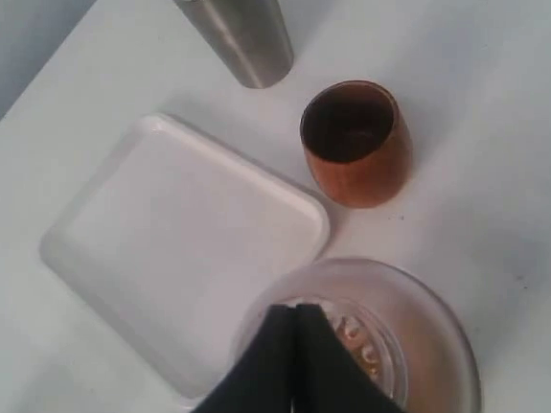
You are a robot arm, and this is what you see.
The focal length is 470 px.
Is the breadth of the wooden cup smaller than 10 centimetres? Yep.
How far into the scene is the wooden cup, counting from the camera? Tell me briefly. 33.9 centimetres.
